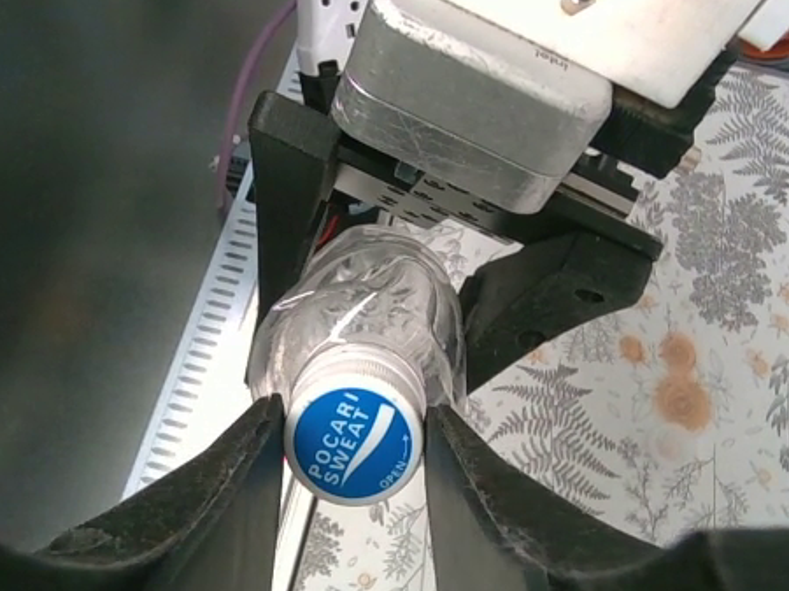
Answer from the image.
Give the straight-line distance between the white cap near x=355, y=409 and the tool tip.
0.9 cm
